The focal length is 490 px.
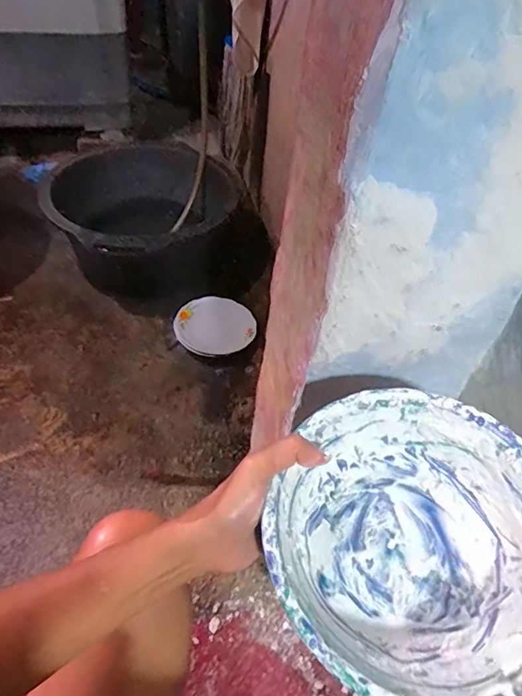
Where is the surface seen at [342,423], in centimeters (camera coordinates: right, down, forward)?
(6.1, 5.8, 37.1)

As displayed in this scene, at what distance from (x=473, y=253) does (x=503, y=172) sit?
0.199 feet

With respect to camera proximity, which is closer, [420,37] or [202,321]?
[420,37]

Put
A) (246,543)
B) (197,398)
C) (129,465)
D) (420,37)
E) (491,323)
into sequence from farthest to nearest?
1. (197,398)
2. (129,465)
3. (491,323)
4. (246,543)
5. (420,37)

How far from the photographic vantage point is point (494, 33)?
255 millimetres

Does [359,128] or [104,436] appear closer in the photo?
[359,128]

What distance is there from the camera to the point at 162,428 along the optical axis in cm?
107.8

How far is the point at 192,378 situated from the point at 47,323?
16.18 inches

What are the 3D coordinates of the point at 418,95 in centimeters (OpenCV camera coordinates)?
(8.5, -13.6, 26.8)

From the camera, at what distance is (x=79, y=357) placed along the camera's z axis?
47.54 inches

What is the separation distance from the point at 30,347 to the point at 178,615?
928 millimetres

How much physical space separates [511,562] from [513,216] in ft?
0.79

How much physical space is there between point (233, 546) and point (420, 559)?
14.0cm

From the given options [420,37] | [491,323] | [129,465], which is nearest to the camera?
[420,37]

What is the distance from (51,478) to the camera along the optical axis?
948 millimetres

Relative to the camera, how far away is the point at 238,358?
119.3 cm

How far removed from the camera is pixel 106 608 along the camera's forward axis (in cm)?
32.3

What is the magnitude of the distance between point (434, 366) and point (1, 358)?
1.05 m

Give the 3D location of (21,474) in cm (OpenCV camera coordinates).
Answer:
(-47.4, 25.1, 94.7)

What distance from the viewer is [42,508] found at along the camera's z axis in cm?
90.8

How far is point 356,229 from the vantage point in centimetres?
32.5

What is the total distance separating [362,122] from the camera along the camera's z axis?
282 mm
